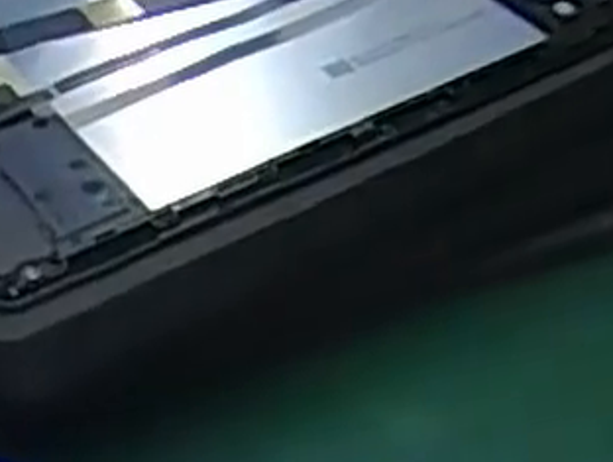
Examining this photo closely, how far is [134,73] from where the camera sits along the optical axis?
0.386m

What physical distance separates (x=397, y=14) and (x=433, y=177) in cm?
6.0

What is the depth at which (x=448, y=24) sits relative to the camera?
401 millimetres

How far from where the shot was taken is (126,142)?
384 millimetres

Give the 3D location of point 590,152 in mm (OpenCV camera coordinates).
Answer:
(83, -23, 412)

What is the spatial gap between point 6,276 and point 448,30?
152mm

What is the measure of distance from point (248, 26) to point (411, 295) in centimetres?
9.2

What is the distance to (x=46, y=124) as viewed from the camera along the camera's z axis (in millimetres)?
364

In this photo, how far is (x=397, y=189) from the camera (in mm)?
371

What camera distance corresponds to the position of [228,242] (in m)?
0.340

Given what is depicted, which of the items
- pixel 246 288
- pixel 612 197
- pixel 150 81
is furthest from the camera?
pixel 612 197

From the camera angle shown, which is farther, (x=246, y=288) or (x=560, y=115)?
(x=560, y=115)

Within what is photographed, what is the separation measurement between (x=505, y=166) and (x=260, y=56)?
0.077 meters

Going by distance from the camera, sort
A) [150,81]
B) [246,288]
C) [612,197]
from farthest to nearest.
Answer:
[612,197]
[150,81]
[246,288]

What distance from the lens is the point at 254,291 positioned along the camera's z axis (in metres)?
0.356

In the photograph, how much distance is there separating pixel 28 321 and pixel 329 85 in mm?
117

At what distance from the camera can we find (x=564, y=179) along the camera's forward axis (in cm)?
41.3

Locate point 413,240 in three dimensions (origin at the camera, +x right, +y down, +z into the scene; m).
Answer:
(0.030, 0.003, 0.393)

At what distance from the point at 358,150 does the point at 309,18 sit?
0.203ft

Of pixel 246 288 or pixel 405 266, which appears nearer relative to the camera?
pixel 246 288

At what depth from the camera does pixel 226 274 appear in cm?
34.2

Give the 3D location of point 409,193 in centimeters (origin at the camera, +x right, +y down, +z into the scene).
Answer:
(2.8, -1.0, 37.6)
